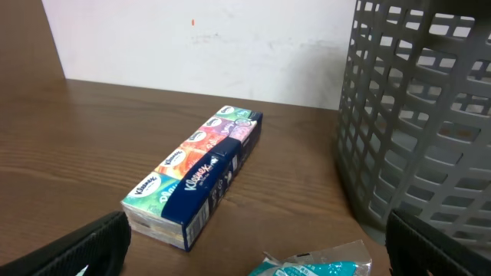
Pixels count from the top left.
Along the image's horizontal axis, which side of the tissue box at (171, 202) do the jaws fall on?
Right.
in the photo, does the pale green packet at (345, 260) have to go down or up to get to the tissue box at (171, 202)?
Up.
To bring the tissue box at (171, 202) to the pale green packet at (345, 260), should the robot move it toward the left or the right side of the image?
Right.
